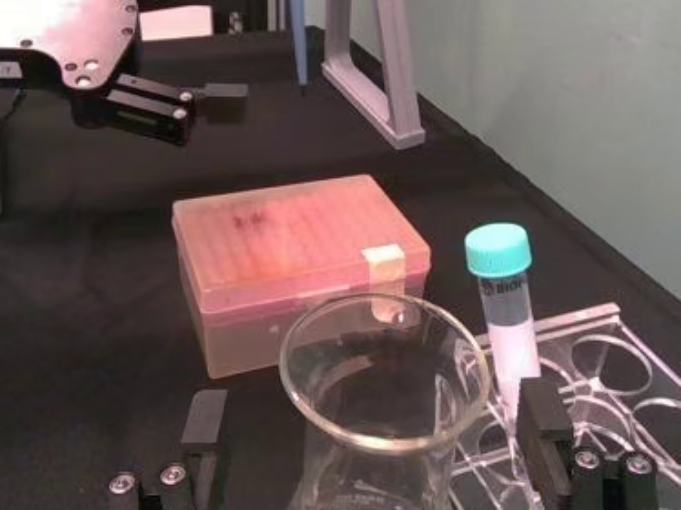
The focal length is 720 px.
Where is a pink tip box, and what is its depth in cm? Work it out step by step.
Location: (264, 254)
Edge pixels: (186, 291), (428, 250)
Size in pixels = sqrt((428 - 186)^2 + (291 - 250)^2) = 245 px
Physical size: about 12.1 cm
Distance from the camera = focal length * physical size / size in pixels = 720 * 12.1 / 245 = 35.6 cm
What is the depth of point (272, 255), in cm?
35.2
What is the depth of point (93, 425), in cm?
31.7
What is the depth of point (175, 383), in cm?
34.1
